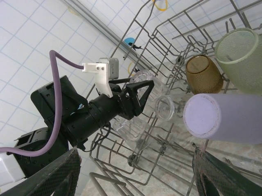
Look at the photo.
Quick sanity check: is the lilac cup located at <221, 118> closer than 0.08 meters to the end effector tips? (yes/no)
no
